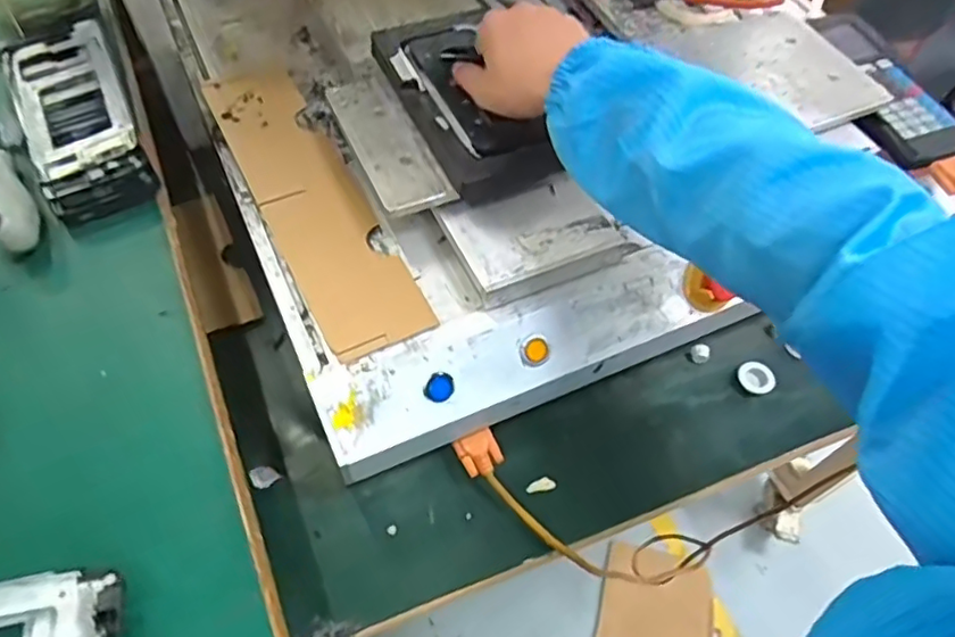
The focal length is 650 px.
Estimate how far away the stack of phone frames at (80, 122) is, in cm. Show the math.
Edge pixels: (47, 36), (110, 215)
True size ≈ 14.9 cm
Apparent size = √((110 − 47)² + (215 − 36)²) = 190 px
Distance from the camera = focal length × true size / apparent size = 650 × 14.9 / 190 = 51.0 cm
